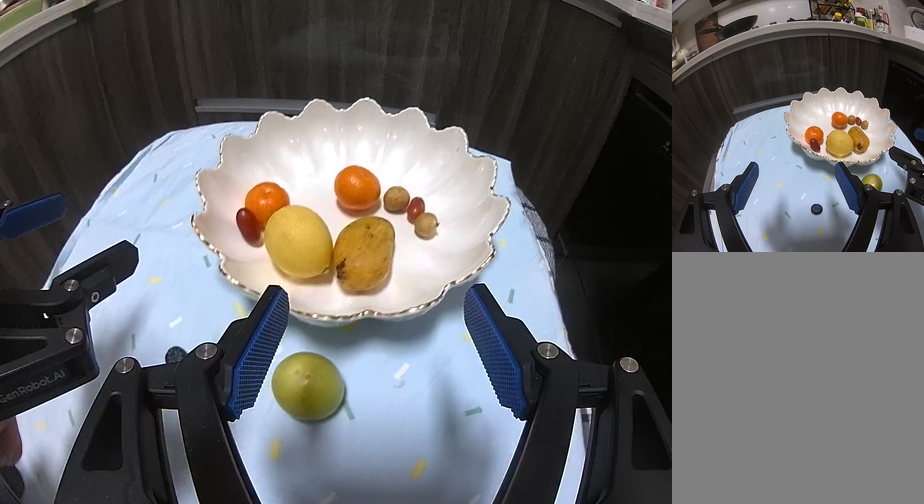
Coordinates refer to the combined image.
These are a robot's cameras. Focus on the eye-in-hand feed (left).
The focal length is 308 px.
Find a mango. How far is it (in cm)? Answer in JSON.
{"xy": [364, 252], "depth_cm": 23.4}
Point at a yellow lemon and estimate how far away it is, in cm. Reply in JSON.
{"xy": [298, 240], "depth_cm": 22.6}
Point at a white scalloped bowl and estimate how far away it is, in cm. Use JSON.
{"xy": [476, 182], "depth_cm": 29.6}
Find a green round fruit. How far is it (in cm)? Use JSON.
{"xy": [307, 385], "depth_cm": 15.9}
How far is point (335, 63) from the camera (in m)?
0.567
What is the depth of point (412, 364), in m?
0.210
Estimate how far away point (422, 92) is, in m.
0.593
